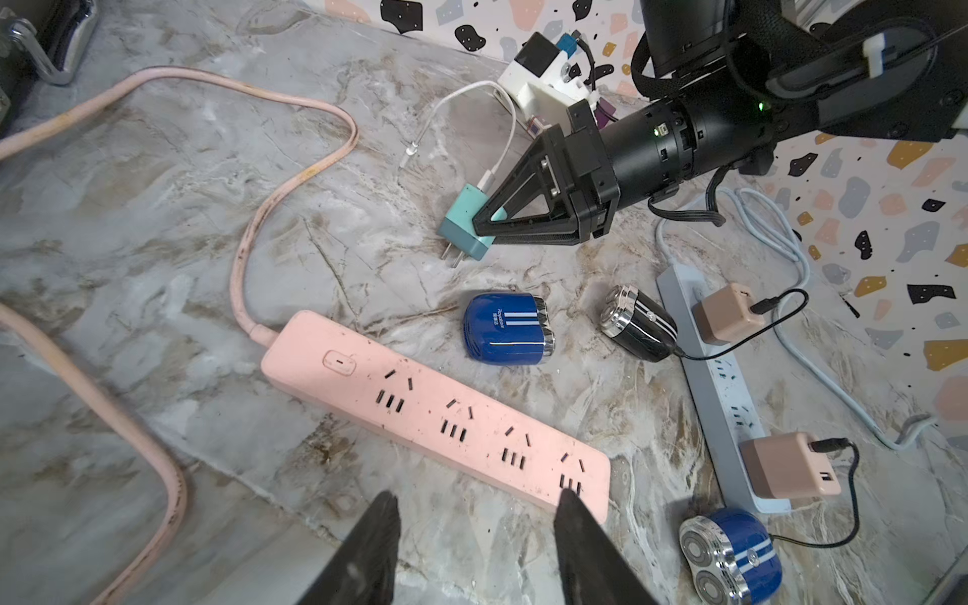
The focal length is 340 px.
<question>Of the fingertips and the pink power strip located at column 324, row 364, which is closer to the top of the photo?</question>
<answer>the pink power strip located at column 324, row 364</answer>
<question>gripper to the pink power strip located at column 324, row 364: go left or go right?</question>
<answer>left</answer>
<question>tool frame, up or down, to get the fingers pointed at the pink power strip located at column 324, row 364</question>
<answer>down</answer>
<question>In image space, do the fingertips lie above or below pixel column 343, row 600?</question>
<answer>above</answer>
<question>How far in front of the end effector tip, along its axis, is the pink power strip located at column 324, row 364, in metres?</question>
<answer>0.100</answer>
